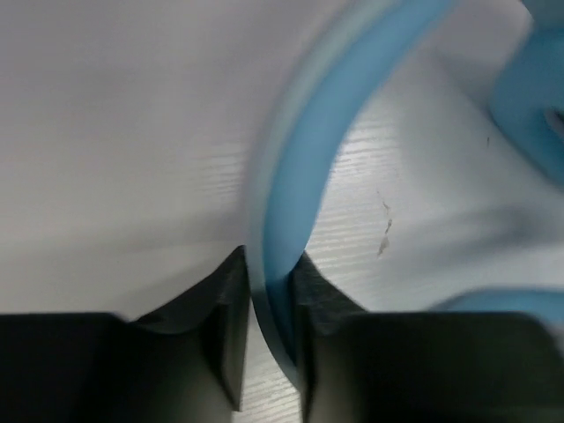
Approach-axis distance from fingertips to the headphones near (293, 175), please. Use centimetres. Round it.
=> 2 centimetres
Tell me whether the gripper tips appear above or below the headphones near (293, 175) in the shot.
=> below
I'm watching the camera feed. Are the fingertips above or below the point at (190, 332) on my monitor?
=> above
